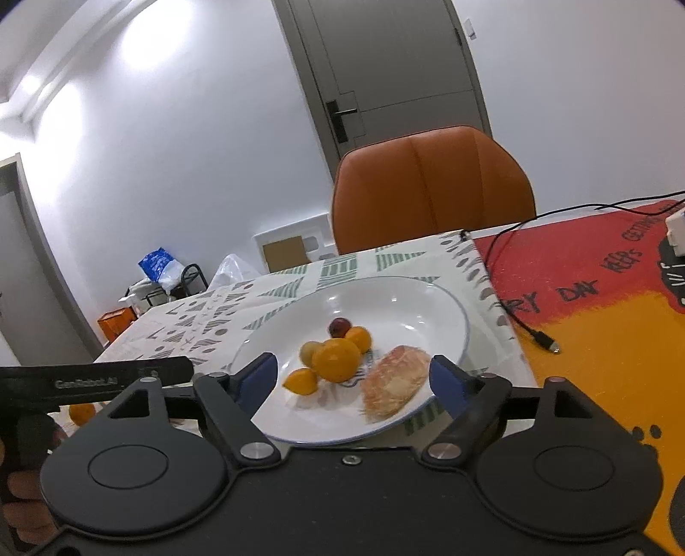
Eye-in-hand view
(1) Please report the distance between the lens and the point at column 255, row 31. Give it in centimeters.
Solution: about 127.3 cm
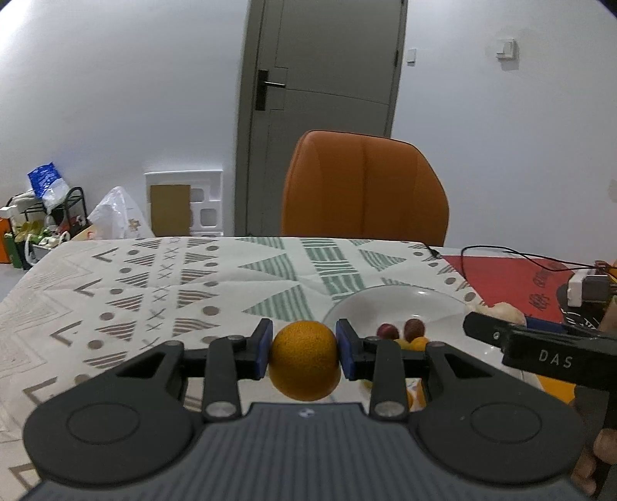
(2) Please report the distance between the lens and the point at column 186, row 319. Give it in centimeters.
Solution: about 27.8 cm
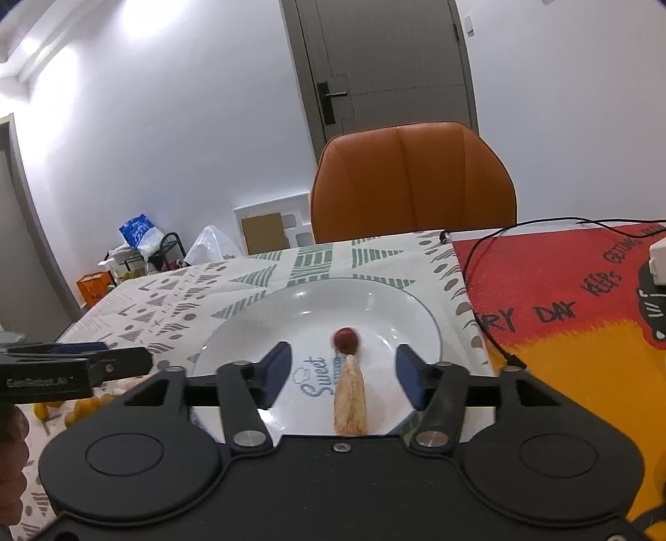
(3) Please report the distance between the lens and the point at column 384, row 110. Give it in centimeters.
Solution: about 142.6 cm
